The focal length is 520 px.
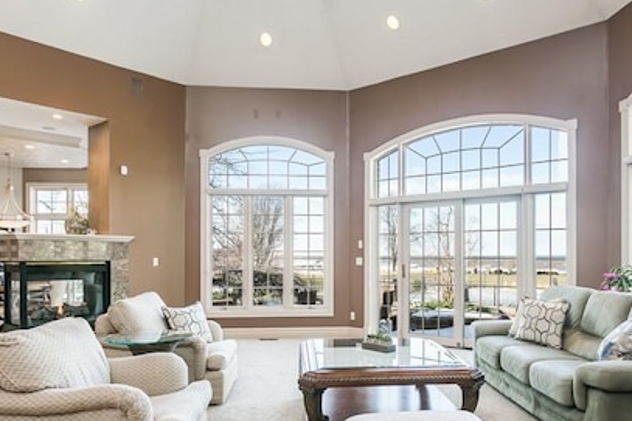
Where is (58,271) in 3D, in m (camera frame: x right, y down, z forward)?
(-3.13, 0.76, 6.51)

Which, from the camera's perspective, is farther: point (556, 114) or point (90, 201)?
point (90, 201)

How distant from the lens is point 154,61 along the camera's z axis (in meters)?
7.23

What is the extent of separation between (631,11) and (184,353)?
5.30 metres

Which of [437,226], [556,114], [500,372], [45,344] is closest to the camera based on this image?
[45,344]

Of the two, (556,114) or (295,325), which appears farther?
(295,325)

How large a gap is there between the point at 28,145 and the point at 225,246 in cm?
352

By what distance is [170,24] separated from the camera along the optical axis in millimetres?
6850

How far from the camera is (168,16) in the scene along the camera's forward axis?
676cm

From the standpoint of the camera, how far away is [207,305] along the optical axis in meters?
7.52

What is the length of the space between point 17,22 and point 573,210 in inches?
251

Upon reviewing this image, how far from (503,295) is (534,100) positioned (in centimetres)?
233

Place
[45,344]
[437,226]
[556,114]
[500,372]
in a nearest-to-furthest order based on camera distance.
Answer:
[45,344] < [500,372] < [556,114] < [437,226]

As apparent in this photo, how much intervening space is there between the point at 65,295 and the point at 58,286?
16 cm

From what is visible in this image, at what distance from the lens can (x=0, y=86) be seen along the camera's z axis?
239 inches

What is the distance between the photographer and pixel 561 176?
574 cm

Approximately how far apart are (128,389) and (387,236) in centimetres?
522

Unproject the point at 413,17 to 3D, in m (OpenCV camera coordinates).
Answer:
(1.19, -2.29, 6.37)

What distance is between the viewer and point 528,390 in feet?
12.0

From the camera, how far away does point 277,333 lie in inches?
294

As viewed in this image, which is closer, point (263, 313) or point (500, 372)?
point (500, 372)

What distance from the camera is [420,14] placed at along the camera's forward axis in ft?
20.7

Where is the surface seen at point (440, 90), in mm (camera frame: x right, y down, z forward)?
(1644, -1550, 6850)
